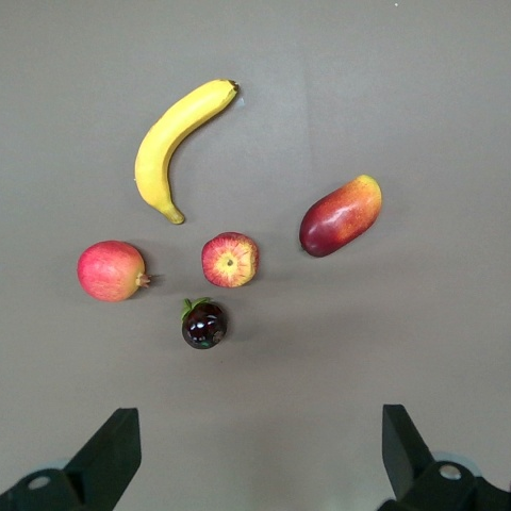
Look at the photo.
Input: Please give the horizontal and the vertical move that line up the jaws with the pink-red round fruit located at 110,270.
Output: You'd go 8.0 inches left and 0.8 inches up.
Input: What forward distance along the gripper's pointing direction separates the fingertips from the pink-red round fruit located at 110,270?
Output: 12.9 inches in the pointing direction.
Input: Where's the banana located at 209,98 relative to the claw, left or right?
Output: Hmm, left.
Input: What's the sideways correction so the jaws line up with the small dark fruit located at 204,318?
Output: It comes to 3.9 inches left.
Input: State the lateral offset of the red-and-yellow mango-like fruit located at 342,215 with respect to the gripper tips.
Output: Roughly 2.9 inches right for the red-and-yellow mango-like fruit located at 342,215.
Input: How far must I push the gripper forward so the fingertips line up with the banana located at 209,98?
Output: Roughly 13.4 inches.
